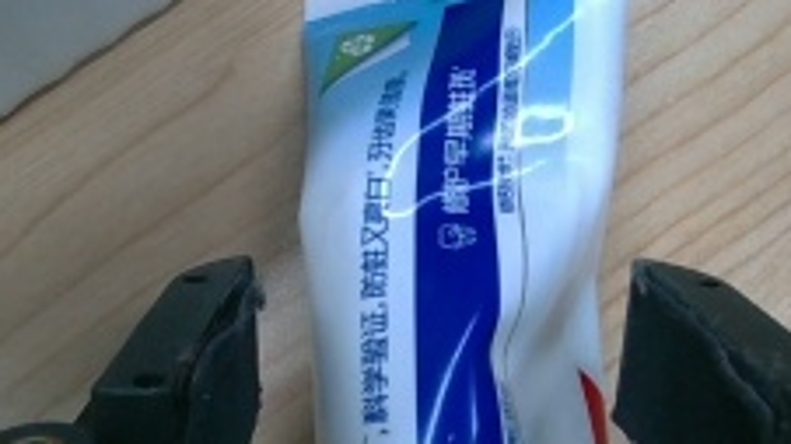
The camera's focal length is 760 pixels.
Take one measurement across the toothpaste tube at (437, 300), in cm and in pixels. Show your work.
Real size ~ 3.7 cm
Edge pixels: (313, 300), (596, 300)
Size in the image = 596 - 313 = 283 px
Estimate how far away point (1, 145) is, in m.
0.133
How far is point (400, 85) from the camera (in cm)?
11.6
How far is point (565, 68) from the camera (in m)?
0.113
